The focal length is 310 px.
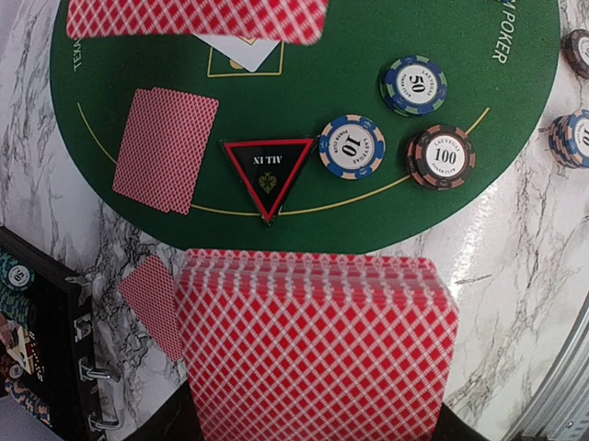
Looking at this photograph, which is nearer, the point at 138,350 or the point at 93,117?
the point at 93,117

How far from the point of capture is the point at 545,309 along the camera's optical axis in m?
0.19

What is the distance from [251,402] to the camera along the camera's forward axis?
0.215ft

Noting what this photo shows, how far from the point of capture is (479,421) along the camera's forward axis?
0.710ft

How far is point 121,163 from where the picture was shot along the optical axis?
22.6 centimetres

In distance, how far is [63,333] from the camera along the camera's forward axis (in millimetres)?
247

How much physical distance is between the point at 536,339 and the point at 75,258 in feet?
1.42

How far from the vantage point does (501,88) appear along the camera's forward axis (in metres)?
0.17

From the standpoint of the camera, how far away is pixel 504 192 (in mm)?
184

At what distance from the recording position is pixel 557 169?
173 millimetres

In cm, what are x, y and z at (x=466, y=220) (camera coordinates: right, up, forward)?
(11.4, 0.5, 19.2)

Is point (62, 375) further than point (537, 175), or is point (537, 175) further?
point (62, 375)

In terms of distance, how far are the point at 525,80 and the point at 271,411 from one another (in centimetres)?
24.6

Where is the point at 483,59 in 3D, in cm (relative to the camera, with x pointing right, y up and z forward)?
(12.8, 11.7, 16.8)

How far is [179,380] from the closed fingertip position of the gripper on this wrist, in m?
0.22

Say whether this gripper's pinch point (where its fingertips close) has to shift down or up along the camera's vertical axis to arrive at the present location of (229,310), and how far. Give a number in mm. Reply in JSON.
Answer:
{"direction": "up", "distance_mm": 36}

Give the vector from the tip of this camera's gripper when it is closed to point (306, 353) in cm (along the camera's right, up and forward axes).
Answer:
(0.0, 2.8, -3.4)

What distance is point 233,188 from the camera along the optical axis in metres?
0.21

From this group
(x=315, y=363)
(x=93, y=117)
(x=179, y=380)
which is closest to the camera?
(x=315, y=363)

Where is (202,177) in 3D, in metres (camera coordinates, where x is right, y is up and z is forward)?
(-0.070, 0.036, 0.216)

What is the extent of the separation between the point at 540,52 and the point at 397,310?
24.0 cm

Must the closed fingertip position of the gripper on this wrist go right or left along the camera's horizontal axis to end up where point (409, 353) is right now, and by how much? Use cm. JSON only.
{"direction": "right", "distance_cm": 2.0}

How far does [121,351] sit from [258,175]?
23.5cm

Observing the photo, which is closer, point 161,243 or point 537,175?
point 537,175

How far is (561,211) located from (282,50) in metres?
0.24

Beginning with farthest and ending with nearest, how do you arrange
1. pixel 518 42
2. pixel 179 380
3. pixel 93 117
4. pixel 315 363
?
pixel 179 380 > pixel 93 117 > pixel 518 42 > pixel 315 363
